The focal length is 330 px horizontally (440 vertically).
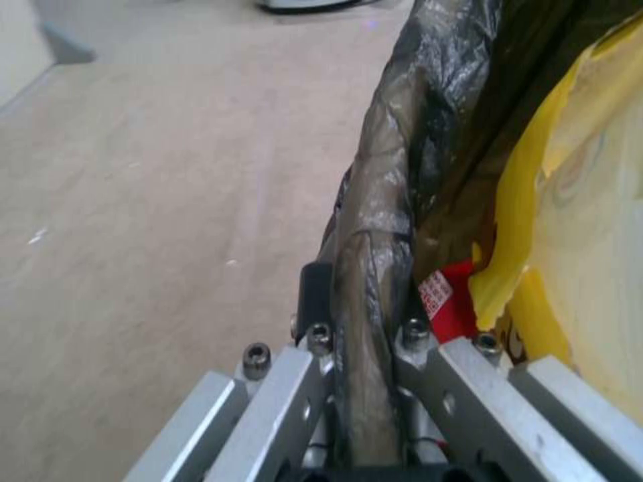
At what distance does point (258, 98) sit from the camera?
0.913m

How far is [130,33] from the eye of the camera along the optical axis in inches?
49.90

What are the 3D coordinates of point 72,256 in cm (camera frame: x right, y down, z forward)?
(-46.4, 1.6, 60.2)

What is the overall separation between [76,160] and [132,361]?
522 millimetres

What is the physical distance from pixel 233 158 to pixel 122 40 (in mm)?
854

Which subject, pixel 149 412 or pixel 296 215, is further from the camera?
pixel 296 215

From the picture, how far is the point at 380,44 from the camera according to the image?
1082 mm

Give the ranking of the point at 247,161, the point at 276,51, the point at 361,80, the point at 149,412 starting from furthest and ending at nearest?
the point at 276,51 → the point at 361,80 → the point at 247,161 → the point at 149,412

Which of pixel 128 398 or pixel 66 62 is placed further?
pixel 66 62

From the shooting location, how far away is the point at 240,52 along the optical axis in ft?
3.615

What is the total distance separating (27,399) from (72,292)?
0.144m

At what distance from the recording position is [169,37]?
4.010ft

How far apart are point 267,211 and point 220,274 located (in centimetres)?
14.0

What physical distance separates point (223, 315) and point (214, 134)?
0.433 meters

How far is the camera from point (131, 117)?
0.887 metres

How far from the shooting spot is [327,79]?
0.958 metres

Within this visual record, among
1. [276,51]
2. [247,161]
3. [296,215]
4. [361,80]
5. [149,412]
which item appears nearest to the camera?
[149,412]

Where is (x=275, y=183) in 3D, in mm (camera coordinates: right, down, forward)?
(-96, -95, 689)

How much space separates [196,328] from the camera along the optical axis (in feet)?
1.641

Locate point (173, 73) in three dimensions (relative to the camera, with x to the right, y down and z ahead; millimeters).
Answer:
(-470, -406, 1034)

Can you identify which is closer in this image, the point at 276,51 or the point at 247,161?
the point at 247,161

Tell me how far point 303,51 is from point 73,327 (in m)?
0.880

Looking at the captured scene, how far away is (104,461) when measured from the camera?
0.397 m
